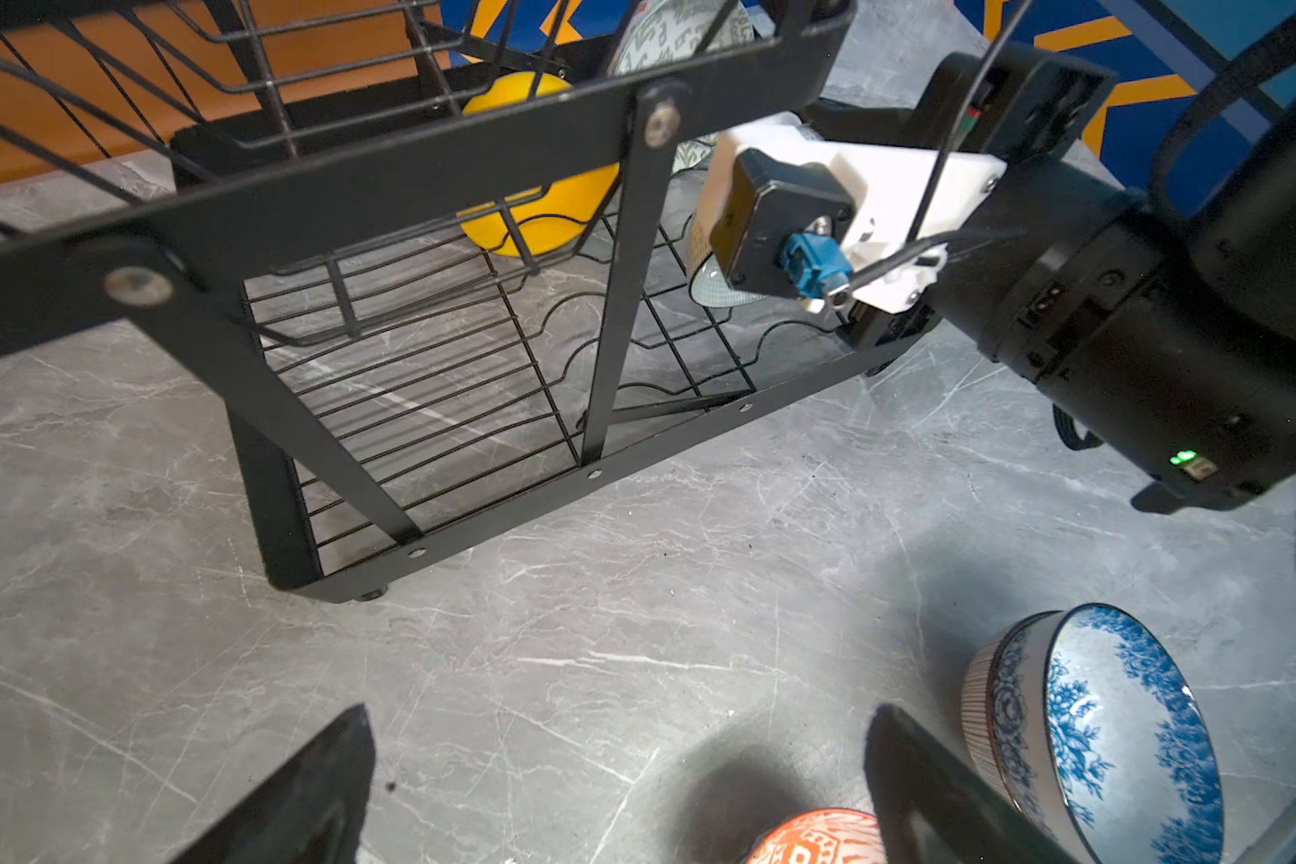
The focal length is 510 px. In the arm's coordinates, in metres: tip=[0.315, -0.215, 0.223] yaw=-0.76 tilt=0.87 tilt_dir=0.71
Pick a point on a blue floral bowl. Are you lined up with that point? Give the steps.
Blue floral bowl: pixel (1088, 740)
Going straight down, the gripper lands at: (576, 697)
Error right in the picture ≈ 0.280 m
Error up in the picture ≈ -0.023 m
Picture right, in the arm's axes = (cos(yaw), sin(yaw)) = (cos(-0.76), sin(-0.76)) = (0.725, -0.689)
Picture up, in the arm's axes = (-sin(yaw), cos(yaw)) = (0.689, 0.725)
Move = error right × picture right + error up × picture up = 0.280 × (0.725, -0.689) + (-0.023) × (0.689, 0.725) = (0.187, -0.210) m
Goal = tip + move = (0.315, -0.215) + (0.187, -0.210) = (0.502, -0.425) m
Distance to move = √(0.187² + (-0.210)²) = 0.281 m
Lined up (within 0.02 m)? 0.281 ≥ 0.02, so no
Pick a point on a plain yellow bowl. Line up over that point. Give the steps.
Plain yellow bowl: pixel (553, 219)
Going straight down, the gripper lands at: (576, 697)
Error right in the picture ≈ -0.026 m
Error up in the picture ≈ 0.296 m
Picture right, in the arm's axes = (cos(yaw), sin(yaw)) = (cos(-0.76), sin(-0.76)) = (0.725, -0.689)
Picture up, in the arm's axes = (-sin(yaw), cos(yaw)) = (0.689, 0.725)
Move = error right × picture right + error up × picture up = -0.026 × (0.725, -0.689) + 0.296 × (0.689, 0.725) = (0.185, 0.233) m
Goal = tip + move = (0.315, -0.215) + (0.185, 0.233) = (0.500, 0.018) m
Distance to move = √(0.185² + 0.233²) = 0.298 m
Lined up to begin with (within 0.02 m)? 0.298 ≥ 0.02, so no
